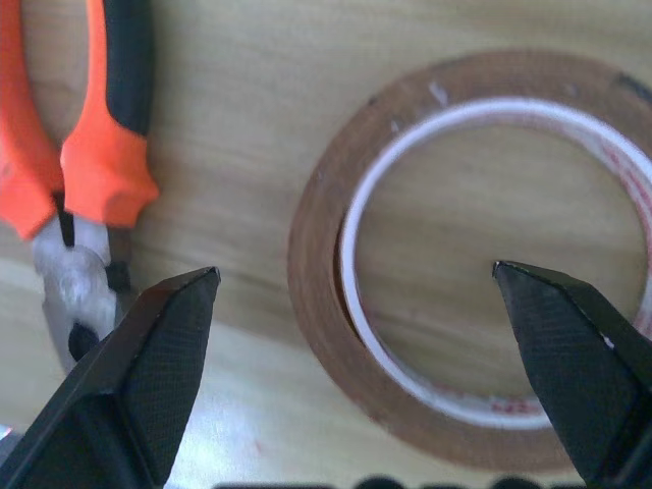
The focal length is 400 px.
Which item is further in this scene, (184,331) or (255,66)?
(255,66)

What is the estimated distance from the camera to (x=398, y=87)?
0.107 metres

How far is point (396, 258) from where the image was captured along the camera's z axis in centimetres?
11.0

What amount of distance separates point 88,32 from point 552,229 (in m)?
0.143

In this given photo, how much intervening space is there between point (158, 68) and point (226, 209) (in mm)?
45

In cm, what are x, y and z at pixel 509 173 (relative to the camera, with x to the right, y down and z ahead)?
(5.0, -1.9, 10.6)

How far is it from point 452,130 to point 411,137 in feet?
0.037

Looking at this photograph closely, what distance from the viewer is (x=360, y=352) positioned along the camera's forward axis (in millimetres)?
112

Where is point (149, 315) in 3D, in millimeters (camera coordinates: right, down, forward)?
(-31, 13, 72)

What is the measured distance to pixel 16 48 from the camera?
0.116 m

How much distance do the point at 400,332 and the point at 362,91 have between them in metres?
0.067

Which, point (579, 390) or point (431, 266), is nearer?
point (579, 390)

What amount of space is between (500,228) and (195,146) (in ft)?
0.291

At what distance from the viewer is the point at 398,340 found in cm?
11.1

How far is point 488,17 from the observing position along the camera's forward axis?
0.343 feet

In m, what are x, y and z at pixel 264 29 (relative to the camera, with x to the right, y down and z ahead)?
(-0.016, -0.061, 0.113)

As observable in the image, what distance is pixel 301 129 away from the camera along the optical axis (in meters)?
0.113

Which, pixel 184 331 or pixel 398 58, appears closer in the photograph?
pixel 184 331

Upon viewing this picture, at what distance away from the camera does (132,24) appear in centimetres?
10.3

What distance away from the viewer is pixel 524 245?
10.8 centimetres

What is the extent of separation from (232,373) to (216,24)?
0.332ft
